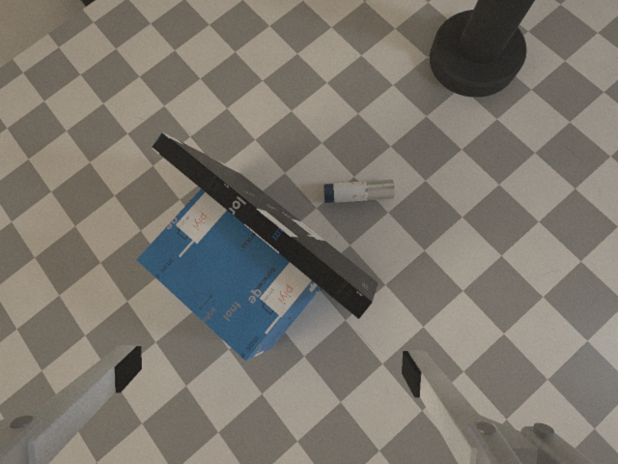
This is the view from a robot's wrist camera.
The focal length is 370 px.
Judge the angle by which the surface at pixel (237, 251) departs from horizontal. ~0°
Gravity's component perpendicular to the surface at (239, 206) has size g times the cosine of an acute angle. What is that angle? ~13°
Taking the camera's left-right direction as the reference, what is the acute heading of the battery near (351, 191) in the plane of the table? ~3°
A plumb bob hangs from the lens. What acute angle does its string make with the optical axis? ~14°
